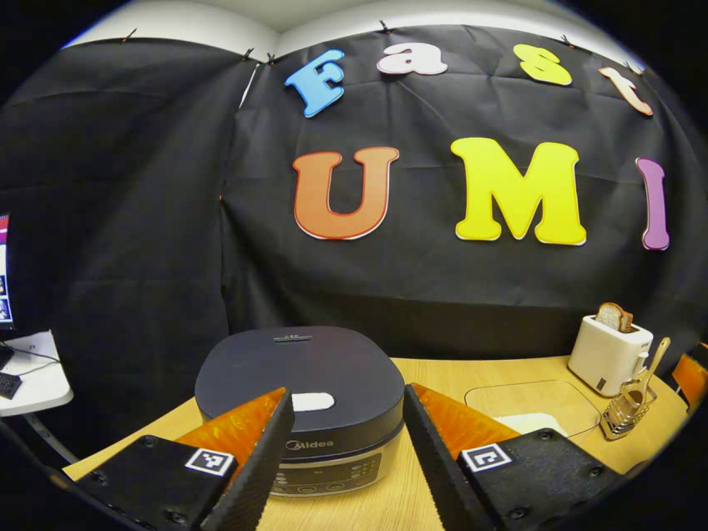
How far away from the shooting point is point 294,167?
75.9 cm

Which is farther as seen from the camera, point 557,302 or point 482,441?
point 557,302

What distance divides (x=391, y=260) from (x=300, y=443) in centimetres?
52.6

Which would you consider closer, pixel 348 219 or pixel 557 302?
pixel 557 302

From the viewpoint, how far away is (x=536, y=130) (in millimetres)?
447

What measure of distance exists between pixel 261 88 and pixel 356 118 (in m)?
0.509

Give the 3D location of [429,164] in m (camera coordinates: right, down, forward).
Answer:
(0.185, -0.283, 0.592)

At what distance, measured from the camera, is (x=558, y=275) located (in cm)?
46.9

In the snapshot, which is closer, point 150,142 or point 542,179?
point 542,179

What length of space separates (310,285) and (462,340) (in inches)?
16.77

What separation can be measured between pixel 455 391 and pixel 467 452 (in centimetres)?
46.3

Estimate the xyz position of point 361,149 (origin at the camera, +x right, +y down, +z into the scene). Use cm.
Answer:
(2.0, -36.5, 67.4)

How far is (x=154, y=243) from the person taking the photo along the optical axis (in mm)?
635

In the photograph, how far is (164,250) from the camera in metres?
0.661

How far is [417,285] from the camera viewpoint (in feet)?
1.978

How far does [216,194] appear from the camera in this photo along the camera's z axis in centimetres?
79.1

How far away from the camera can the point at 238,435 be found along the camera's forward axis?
8.2 cm
